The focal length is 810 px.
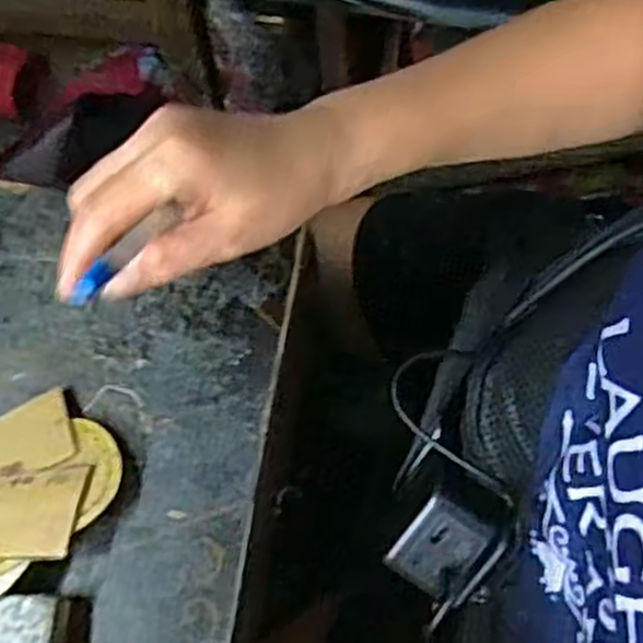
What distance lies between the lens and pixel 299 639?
633mm

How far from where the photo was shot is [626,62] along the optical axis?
0.364 m

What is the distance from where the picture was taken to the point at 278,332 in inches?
16.39

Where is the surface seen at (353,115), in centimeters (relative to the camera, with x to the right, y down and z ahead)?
(1.5, -9.5, 36.4)

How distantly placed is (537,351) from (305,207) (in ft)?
0.489

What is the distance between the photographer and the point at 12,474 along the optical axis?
0.386 m

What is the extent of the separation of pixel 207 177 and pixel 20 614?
202mm

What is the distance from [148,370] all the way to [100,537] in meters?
0.079

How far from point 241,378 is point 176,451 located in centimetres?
4.5

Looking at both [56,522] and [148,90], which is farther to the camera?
[148,90]

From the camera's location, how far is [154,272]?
0.338m

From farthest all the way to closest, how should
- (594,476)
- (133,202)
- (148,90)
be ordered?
1. (148,90)
2. (594,476)
3. (133,202)

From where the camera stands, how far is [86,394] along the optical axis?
41.0cm

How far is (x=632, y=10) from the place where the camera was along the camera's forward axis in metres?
0.365

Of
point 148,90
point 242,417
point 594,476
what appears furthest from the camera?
point 148,90

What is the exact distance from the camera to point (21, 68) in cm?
128.0

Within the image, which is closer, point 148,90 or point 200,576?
point 200,576

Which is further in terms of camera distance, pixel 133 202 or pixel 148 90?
pixel 148 90

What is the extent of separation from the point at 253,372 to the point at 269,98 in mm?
774

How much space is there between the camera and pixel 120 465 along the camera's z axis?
393 millimetres

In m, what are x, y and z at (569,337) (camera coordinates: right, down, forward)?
(0.127, 0.008, 0.407)

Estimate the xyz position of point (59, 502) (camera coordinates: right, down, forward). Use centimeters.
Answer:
(-11.5, 7.9, 37.9)
